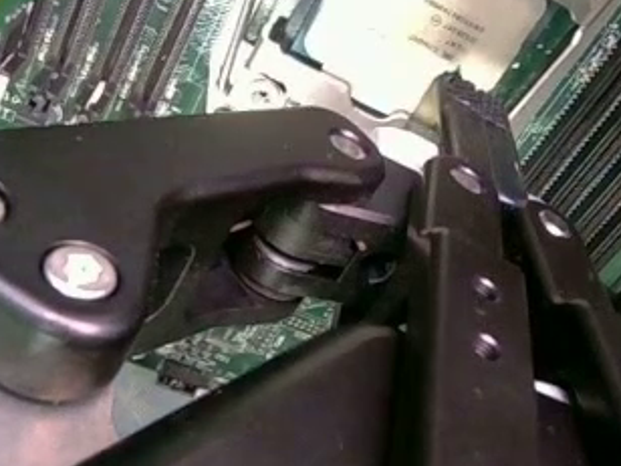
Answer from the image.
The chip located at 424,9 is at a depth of 17 cm.
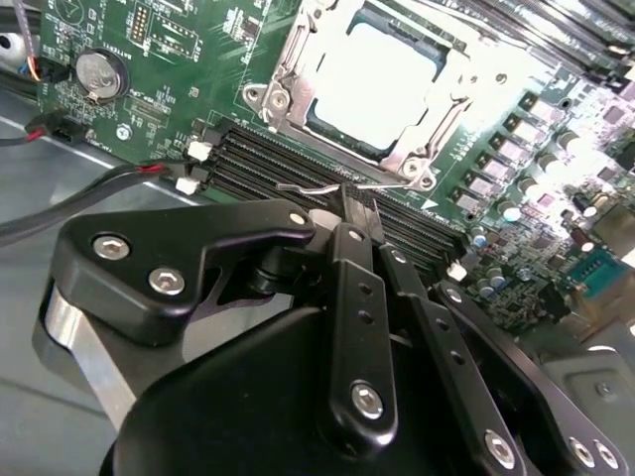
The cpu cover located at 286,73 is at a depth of 17 cm.
